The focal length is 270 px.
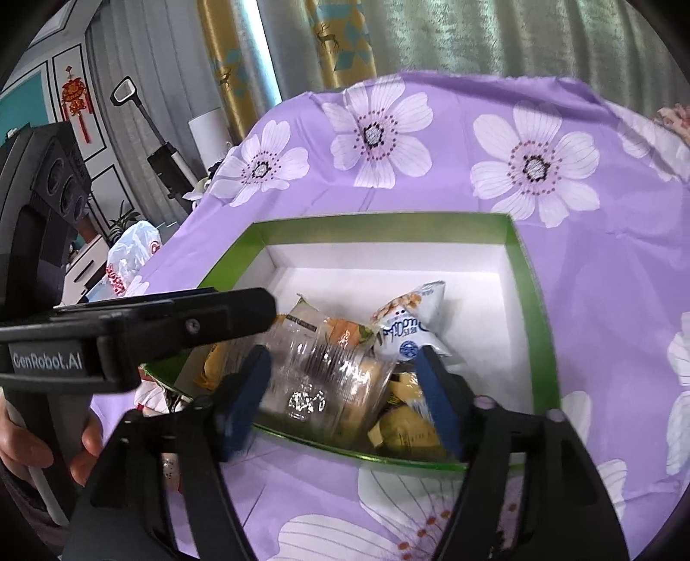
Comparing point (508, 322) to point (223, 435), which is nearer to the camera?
point (223, 435)

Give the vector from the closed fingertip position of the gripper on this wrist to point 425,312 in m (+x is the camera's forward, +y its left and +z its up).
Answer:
(0.054, -0.056, 0.014)

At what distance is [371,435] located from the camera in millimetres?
119

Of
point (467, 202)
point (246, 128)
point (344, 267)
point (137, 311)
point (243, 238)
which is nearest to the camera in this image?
point (137, 311)

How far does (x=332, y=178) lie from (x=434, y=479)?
1.759 feet

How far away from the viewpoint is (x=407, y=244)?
0.829 feet

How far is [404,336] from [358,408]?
5.8 cm

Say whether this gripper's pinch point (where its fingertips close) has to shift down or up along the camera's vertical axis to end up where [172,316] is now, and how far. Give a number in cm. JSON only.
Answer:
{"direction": "up", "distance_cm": 2.5}

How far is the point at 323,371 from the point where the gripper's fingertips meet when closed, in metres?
0.02

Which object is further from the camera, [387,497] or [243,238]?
[243,238]

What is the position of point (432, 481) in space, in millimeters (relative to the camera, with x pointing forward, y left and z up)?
(126, -54, -126)

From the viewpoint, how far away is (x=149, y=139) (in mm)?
1235

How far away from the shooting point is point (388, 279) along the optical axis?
0.890 ft

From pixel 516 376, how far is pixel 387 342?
0.10 m

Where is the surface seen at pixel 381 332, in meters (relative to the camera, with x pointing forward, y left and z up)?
(0.174, -0.023, -0.034)

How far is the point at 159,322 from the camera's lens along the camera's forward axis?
0.214 feet

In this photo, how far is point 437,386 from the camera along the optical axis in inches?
3.44

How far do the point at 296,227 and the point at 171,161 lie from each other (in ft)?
4.04

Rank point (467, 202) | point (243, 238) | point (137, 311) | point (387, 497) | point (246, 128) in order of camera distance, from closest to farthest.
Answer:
point (137, 311) → point (387, 497) → point (243, 238) → point (467, 202) → point (246, 128)

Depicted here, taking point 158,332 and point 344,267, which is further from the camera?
point 344,267

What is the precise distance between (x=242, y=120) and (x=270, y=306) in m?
1.23

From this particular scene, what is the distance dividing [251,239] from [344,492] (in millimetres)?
261

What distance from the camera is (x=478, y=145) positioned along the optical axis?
362mm

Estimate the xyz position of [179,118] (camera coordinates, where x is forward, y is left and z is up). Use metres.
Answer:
(1.052, 0.939, 0.919)

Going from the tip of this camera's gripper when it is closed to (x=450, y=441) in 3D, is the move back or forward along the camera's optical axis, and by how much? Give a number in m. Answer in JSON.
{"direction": "back", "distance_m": 0.060}

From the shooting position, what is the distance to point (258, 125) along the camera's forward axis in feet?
1.87

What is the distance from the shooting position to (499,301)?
21.8cm
